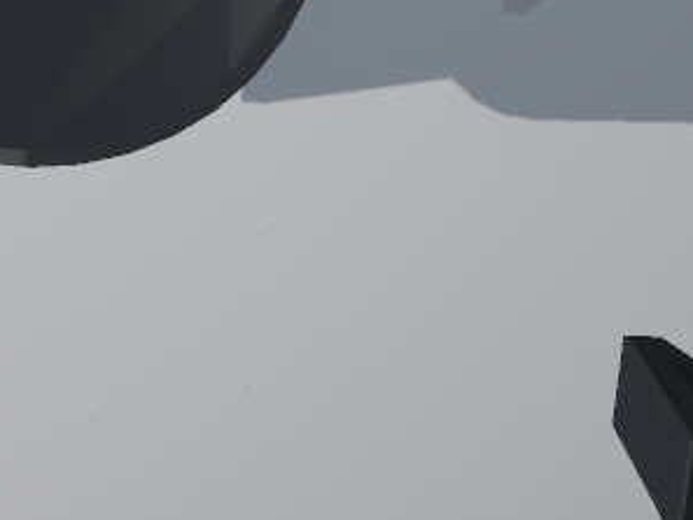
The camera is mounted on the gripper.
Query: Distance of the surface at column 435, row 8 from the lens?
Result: 272 mm.
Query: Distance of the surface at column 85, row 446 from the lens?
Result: 340 mm.
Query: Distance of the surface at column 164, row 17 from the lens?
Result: 216 mm.
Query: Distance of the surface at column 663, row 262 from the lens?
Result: 315 mm.
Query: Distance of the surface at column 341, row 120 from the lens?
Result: 286 mm.
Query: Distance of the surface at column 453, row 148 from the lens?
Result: 293 mm.
